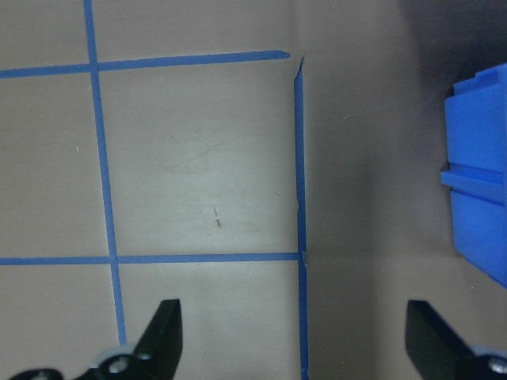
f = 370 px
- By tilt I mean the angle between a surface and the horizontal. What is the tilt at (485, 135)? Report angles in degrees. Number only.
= 90
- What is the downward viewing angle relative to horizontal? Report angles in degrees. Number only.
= 80
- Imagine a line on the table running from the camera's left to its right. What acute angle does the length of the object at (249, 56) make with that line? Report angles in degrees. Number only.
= 3
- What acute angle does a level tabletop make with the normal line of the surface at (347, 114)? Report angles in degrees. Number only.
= 90
